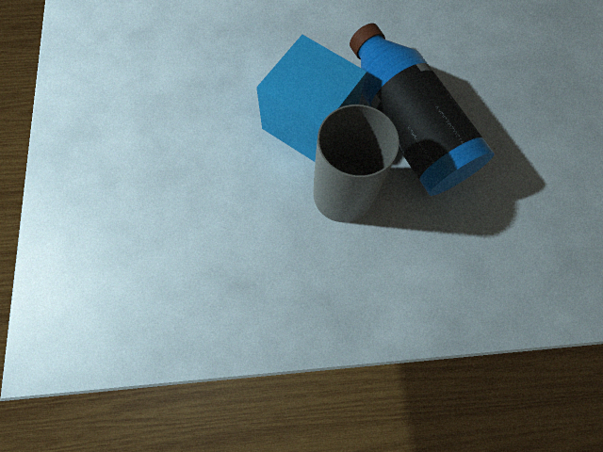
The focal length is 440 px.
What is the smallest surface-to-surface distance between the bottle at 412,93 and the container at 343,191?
Approximately 2.9 centimeters.
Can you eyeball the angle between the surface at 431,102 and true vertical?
Approximately 86°.
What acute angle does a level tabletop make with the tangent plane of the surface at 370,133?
Approximately 90°.
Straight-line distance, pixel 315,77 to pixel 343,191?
Approximately 10.3 centimeters.
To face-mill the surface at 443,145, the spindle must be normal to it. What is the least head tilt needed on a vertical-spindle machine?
Approximately 27°.
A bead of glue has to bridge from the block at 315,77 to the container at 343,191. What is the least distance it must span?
Approximately 0.8 centimeters.
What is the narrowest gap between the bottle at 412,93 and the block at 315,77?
Approximately 0.5 centimeters.
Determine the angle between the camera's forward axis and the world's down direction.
Approximately 18°.
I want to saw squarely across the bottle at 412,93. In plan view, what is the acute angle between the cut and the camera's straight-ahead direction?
Approximately 62°.
